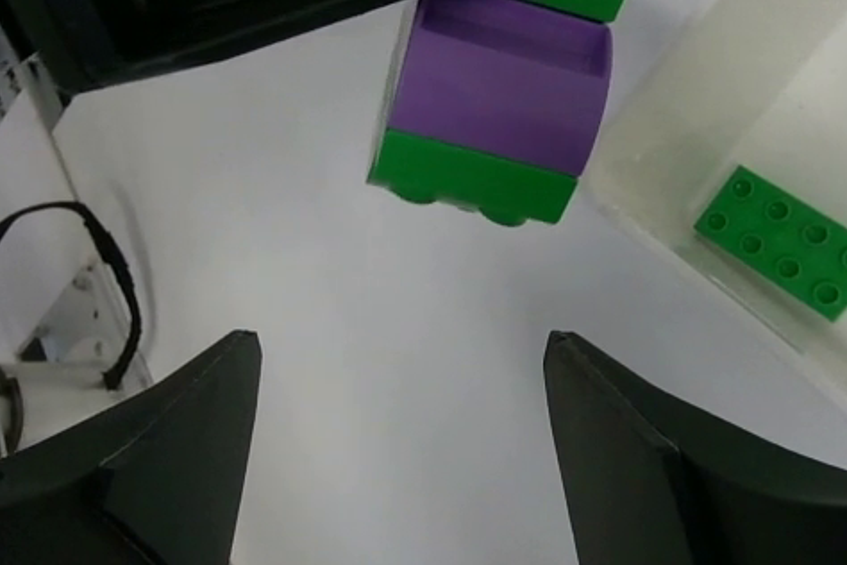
### If you stuck a marker halfway between the long green lego brick located at (796, 245) and the purple plastic toy brick located at (504, 75), which side of the marker would the purple plastic toy brick located at (504, 75) be on, left or right?
Left.

### If the image were flipped left-to-right, on which side of the purple plastic toy brick located at (504, 75) would the long green lego brick located at (796, 245) be, left or right?
Left.

### Considering only the long green lego brick located at (796, 245) and the purple plastic toy brick located at (504, 75), is the long green lego brick located at (796, 245) in the background or the foreground?
The background.

### If two balls were rolled at equal speed straight from the camera, one to the purple plastic toy brick located at (504, 75) and one to the long green lego brick located at (796, 245), which object would be hit first, the long green lego brick located at (796, 245) or the purple plastic toy brick located at (504, 75)?
The purple plastic toy brick.

